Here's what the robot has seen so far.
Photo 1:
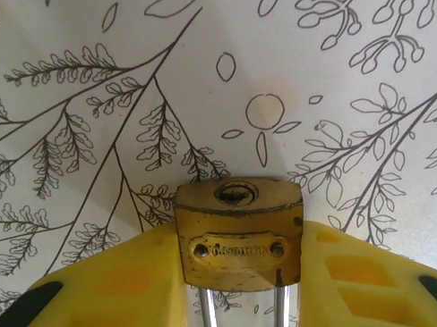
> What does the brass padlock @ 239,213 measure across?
0.029 m
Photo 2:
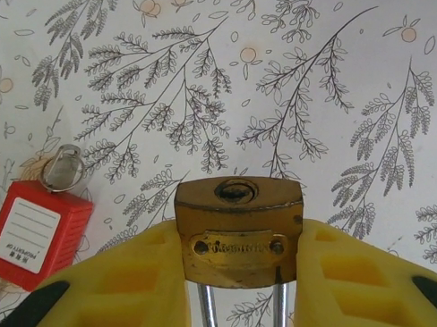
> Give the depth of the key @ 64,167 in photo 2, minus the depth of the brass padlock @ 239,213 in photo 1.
0.117 m
